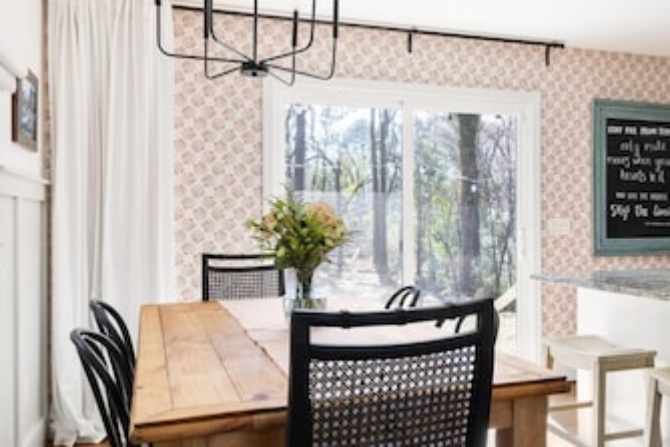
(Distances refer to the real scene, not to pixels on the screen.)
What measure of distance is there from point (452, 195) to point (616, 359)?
7.07ft

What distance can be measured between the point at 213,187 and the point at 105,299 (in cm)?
87

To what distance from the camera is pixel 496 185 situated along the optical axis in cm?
493

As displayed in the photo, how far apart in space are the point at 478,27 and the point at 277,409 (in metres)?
3.66

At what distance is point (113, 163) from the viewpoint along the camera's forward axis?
13.6 ft

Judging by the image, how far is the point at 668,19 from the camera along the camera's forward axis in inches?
164

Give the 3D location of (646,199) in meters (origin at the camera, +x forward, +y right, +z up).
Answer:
(5.10, 2.33, 0.18)

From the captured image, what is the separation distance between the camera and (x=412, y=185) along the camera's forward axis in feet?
15.6

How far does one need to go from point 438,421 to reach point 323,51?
3464 mm

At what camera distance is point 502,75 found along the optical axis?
484 cm

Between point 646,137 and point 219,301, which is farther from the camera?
point 646,137

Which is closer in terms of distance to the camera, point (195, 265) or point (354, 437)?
point (354, 437)

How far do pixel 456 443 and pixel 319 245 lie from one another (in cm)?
110

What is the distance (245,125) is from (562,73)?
2.26m

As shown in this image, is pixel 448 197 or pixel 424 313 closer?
pixel 424 313

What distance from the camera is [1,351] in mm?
3073

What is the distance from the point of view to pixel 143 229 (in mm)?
4170

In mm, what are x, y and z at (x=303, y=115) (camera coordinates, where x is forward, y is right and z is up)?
(4596, -181, 681)

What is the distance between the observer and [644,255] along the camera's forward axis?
16.7 feet

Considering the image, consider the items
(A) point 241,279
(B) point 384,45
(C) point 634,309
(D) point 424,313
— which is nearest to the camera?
(D) point 424,313

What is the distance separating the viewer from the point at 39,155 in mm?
4057

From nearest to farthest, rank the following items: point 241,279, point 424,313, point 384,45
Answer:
point 424,313 < point 241,279 < point 384,45

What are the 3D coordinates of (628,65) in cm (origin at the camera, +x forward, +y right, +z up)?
(510, 218, 118)
